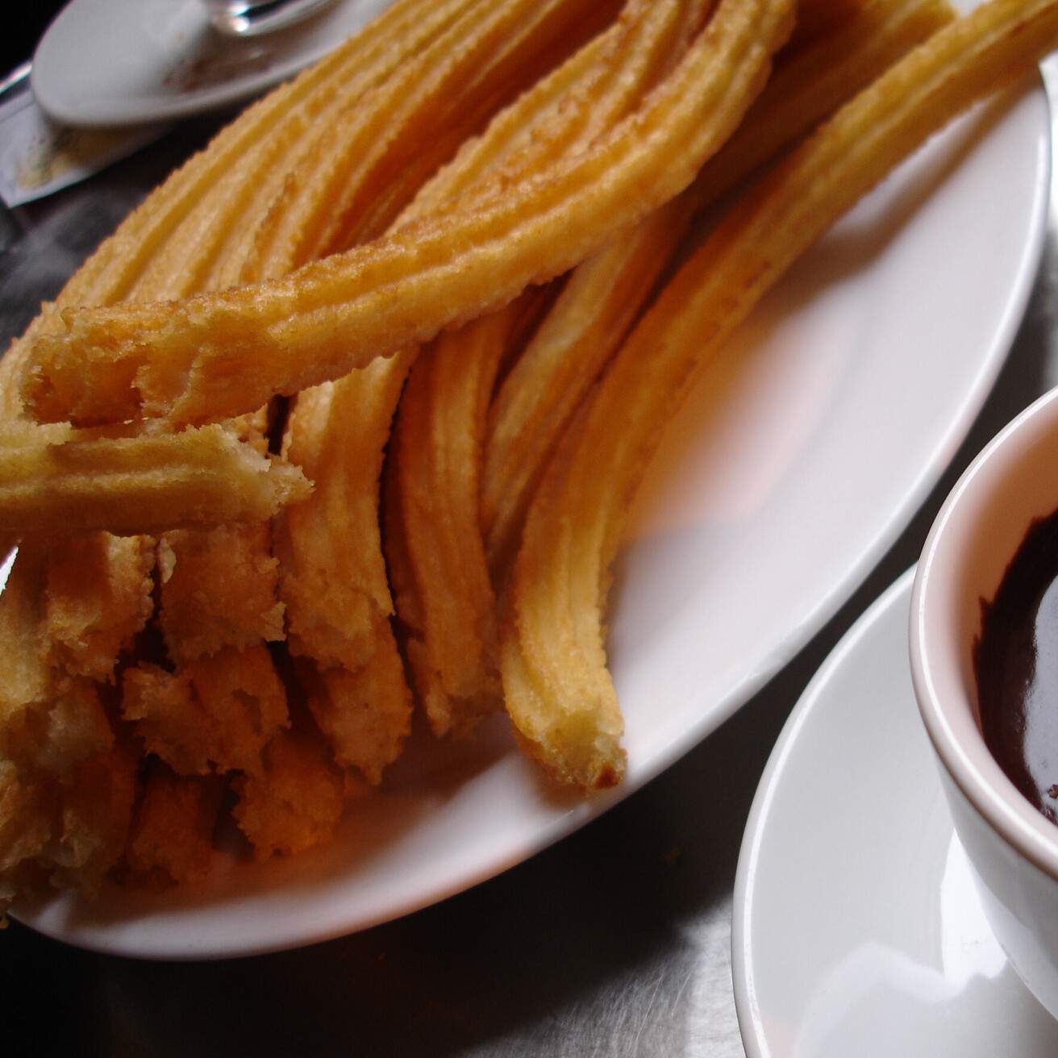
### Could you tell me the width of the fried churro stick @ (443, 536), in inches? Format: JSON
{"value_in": 0.6}

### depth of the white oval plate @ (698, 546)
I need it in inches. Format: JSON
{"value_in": 12.5}

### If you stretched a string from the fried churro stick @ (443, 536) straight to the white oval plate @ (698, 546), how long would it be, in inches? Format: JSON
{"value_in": 1.8}

